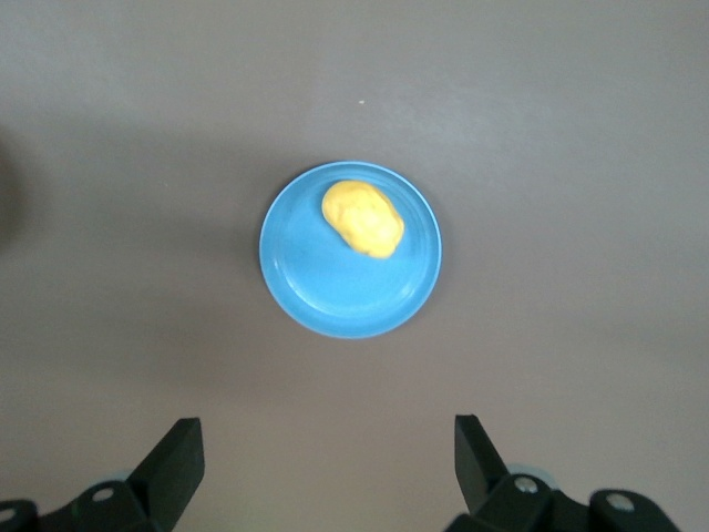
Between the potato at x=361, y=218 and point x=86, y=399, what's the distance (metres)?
0.43 meters
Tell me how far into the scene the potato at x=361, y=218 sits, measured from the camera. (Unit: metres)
0.42 meters
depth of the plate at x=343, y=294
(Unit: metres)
0.49 meters
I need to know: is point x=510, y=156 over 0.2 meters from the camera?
yes
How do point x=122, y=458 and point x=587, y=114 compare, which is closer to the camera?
point x=587, y=114
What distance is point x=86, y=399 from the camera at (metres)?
0.55 meters
